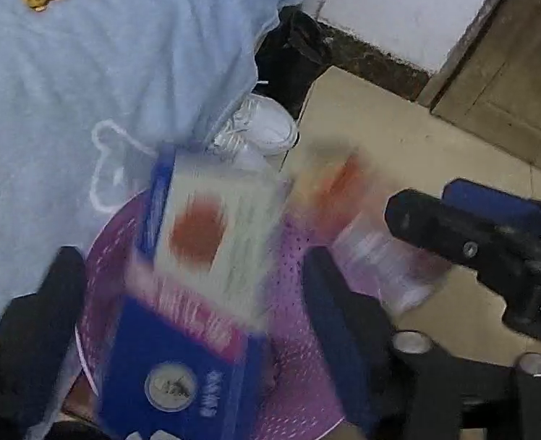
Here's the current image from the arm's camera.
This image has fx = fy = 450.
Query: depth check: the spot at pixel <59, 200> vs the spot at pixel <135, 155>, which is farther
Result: The spot at pixel <135, 155>
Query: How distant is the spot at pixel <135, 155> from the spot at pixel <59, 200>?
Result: 0.078 m
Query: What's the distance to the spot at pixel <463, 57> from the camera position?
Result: 0.828 m
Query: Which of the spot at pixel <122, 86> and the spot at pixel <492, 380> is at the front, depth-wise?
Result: The spot at pixel <492, 380>
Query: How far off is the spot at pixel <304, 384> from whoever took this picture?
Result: 0.339 m
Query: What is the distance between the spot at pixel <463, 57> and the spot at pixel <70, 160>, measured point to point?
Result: 0.817 m
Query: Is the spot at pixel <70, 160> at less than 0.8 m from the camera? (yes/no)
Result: Yes
